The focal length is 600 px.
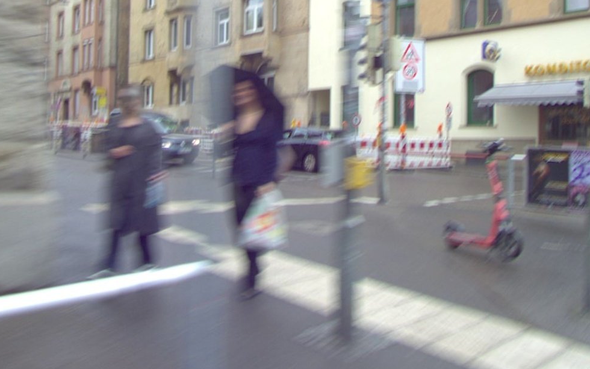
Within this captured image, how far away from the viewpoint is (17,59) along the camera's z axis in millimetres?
58976

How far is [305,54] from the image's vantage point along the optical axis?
30.0m

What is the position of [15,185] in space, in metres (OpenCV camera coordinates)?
(-4.59, 0.03, 9.46)

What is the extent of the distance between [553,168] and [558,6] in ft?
47.5

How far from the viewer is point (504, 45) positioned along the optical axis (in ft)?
74.9

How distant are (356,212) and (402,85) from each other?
14.3 metres

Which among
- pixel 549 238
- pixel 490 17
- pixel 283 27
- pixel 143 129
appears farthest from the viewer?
pixel 283 27

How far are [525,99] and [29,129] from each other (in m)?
19.1

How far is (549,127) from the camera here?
22.7 metres

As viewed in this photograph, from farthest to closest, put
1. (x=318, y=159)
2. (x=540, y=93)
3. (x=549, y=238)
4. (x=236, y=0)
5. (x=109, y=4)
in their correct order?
(x=109, y=4), (x=540, y=93), (x=318, y=159), (x=549, y=238), (x=236, y=0)

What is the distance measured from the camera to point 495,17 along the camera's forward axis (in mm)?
27572

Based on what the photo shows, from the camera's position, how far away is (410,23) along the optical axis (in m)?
28.3

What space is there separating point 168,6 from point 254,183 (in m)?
35.0

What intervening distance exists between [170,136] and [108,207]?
79cm

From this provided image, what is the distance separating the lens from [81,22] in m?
46.6

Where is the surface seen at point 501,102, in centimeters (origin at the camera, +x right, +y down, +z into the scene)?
(764, -299, 2309)

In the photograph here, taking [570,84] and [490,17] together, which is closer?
[570,84]

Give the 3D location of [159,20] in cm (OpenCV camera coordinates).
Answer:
(-929, -1085, 3960)

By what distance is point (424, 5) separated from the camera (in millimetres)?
25191

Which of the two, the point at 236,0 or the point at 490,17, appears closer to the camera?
the point at 236,0

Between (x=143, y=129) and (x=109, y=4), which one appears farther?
(x=109, y=4)

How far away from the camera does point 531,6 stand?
72.6 ft

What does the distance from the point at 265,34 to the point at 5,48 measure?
43.3 meters
